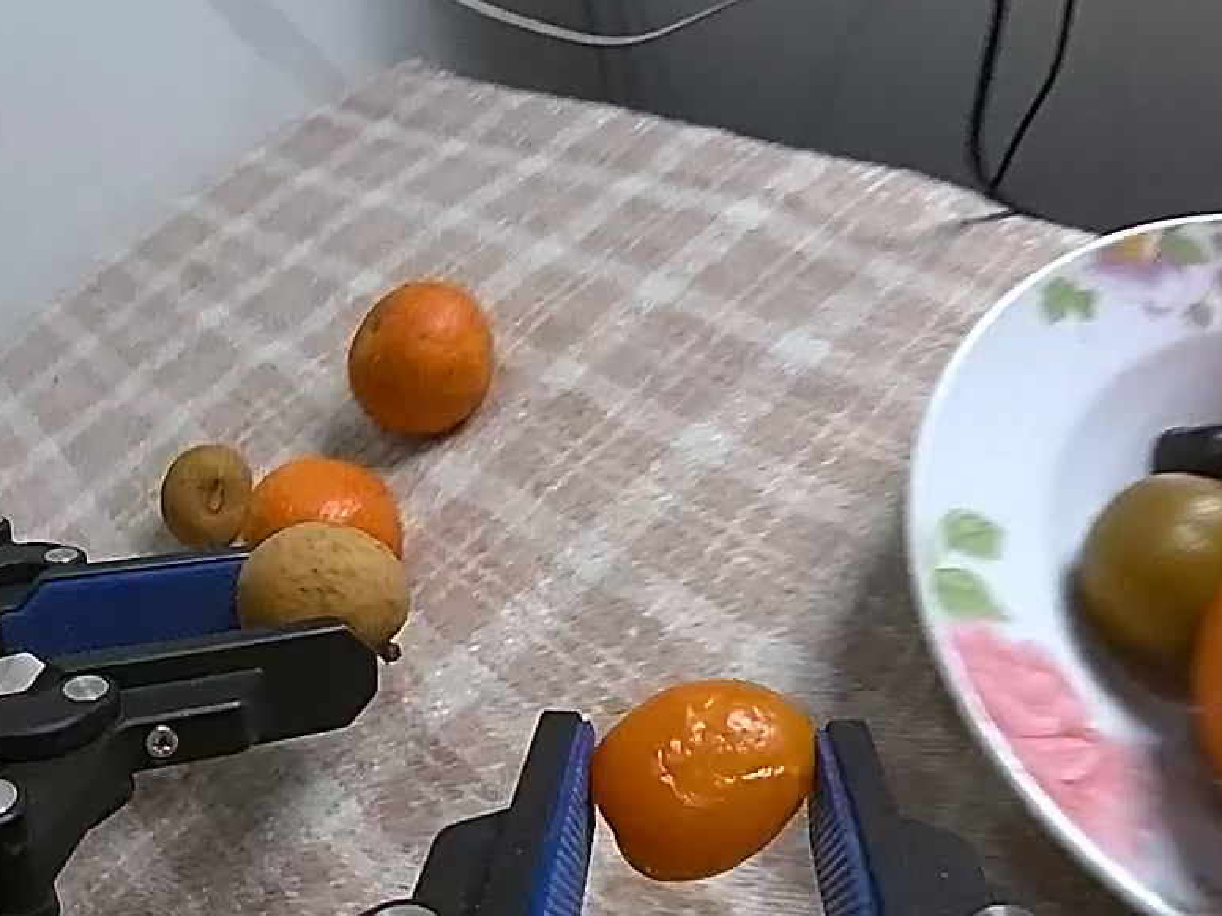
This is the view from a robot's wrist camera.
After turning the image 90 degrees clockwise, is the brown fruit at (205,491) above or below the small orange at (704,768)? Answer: Above
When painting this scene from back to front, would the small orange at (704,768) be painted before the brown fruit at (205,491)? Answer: No
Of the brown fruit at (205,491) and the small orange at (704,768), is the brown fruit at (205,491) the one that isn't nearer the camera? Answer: Yes
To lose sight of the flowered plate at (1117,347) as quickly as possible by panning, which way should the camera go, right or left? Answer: Left
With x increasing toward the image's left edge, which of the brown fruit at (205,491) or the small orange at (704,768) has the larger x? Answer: The brown fruit
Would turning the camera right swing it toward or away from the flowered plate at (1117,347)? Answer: Toward
